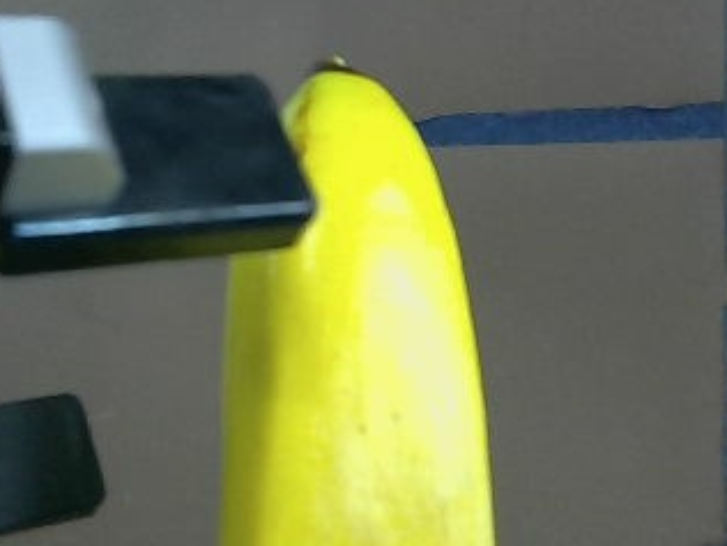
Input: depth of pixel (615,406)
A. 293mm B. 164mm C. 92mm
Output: A
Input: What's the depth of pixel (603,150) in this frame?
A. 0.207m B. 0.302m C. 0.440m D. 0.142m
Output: B
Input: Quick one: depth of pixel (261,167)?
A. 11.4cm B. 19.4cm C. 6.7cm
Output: A
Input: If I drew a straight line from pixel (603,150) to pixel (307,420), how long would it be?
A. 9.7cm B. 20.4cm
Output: B
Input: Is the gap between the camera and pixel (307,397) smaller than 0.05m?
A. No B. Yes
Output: A
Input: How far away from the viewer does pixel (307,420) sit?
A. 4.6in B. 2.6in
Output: A
